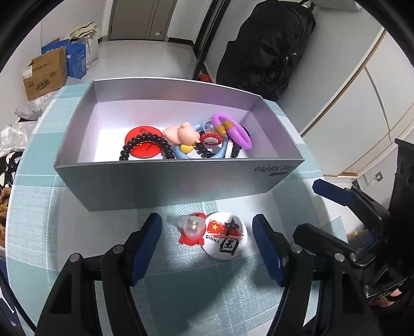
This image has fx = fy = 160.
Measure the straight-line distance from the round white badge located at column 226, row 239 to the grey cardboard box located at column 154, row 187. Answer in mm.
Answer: 72 millimetres.
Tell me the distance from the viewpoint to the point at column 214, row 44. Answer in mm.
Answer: 1009 millimetres.
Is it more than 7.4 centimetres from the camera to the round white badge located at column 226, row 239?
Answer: Yep.
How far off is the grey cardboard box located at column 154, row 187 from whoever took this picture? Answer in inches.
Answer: 3.8 inches.
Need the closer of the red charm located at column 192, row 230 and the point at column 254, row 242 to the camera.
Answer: The red charm located at column 192, row 230.
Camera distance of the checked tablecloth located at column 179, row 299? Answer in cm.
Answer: 8.8 centimetres.
